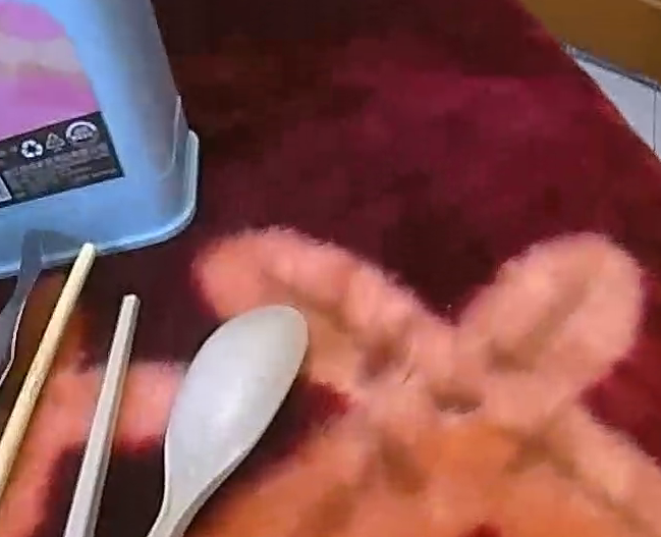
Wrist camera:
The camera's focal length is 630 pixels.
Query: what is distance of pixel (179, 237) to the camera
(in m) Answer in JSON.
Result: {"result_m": 0.197}
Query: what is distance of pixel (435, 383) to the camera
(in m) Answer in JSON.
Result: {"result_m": 0.157}
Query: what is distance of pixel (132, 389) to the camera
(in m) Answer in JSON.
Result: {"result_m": 0.154}
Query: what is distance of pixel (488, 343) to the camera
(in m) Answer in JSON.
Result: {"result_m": 0.167}
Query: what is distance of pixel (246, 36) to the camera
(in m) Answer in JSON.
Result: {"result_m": 0.288}
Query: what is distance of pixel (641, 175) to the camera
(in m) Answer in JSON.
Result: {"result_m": 0.222}
